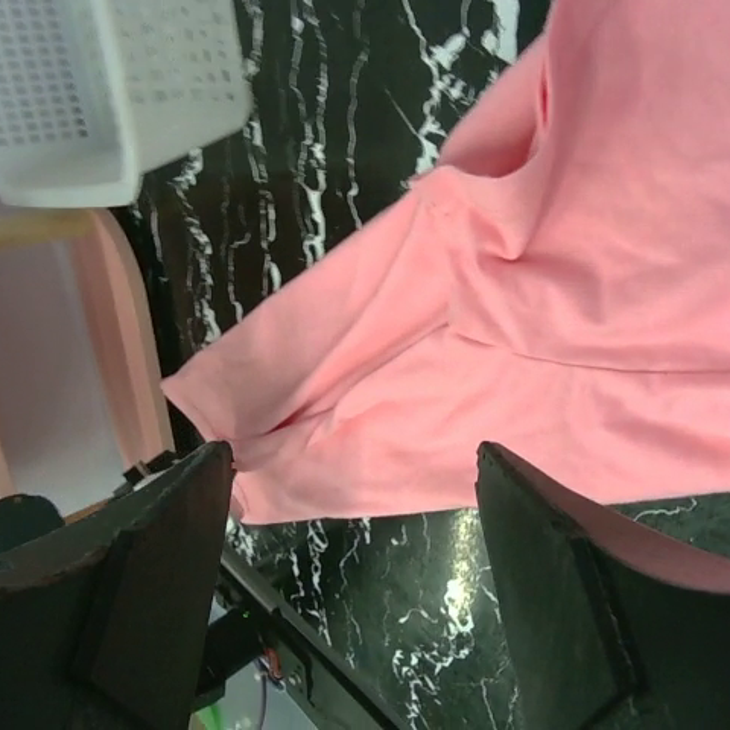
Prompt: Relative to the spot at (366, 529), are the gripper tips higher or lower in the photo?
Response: Higher.

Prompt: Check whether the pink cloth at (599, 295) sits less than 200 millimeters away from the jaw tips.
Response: Yes.

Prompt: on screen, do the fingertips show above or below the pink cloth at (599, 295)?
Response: Below.

